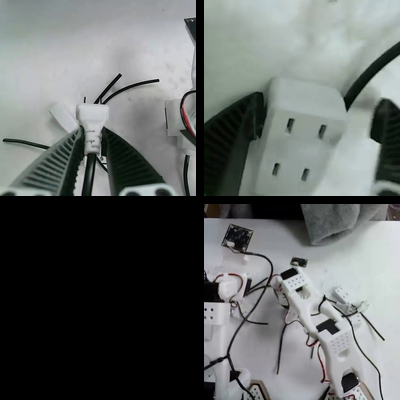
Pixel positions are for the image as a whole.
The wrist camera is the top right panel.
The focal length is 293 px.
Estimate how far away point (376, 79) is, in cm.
13.2
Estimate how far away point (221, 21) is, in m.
0.119
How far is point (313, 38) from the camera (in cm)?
12.3
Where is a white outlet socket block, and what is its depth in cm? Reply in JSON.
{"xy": [300, 144], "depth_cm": 12.6}
